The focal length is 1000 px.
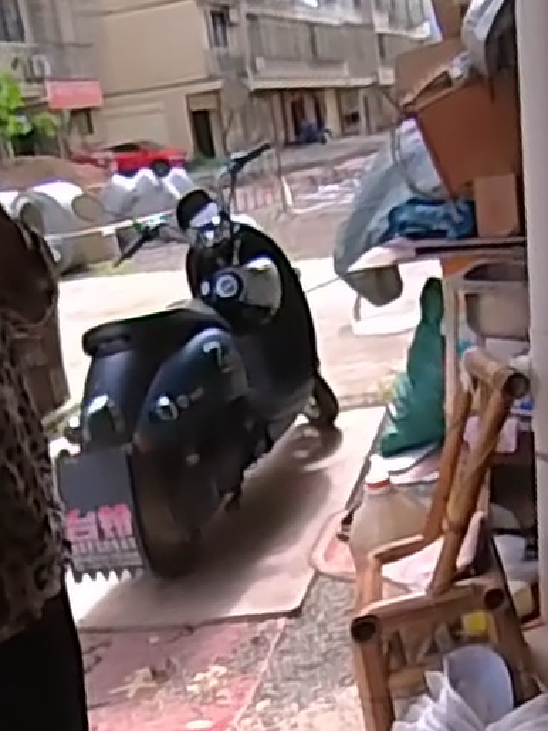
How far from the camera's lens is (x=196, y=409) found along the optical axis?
268.4 centimetres

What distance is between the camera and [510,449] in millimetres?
2200

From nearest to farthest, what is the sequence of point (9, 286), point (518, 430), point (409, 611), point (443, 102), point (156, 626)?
1. point (9, 286)
2. point (409, 611)
3. point (518, 430)
4. point (156, 626)
5. point (443, 102)

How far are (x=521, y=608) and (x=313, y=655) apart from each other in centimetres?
46.3

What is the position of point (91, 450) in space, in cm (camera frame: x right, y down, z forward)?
(-46.5, 22.1, 257.5)

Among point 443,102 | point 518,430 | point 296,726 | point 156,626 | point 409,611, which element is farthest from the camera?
point 443,102

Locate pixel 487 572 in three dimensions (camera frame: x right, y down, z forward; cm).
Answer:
(36.9, 35.8, 169.3)

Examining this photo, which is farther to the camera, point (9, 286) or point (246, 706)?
point (246, 706)

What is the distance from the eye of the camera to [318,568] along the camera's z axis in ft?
8.16

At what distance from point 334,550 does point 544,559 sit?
685 mm

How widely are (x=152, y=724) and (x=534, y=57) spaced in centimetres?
148.8

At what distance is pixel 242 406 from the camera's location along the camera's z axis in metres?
2.86

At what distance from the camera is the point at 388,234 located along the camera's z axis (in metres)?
2.85

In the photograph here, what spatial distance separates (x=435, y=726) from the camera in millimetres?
1475

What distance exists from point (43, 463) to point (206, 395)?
1718mm

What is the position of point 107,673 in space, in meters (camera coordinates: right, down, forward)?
(-0.383, 0.707, 2.258)

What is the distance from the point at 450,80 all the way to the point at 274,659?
5.209 feet

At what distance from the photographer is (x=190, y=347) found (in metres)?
2.71

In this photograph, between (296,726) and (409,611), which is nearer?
(409,611)

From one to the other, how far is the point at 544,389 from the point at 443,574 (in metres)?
0.50

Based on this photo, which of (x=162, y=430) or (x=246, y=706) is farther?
(x=162, y=430)

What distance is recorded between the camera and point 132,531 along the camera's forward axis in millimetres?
2509

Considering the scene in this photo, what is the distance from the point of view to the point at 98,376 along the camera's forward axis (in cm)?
265.8
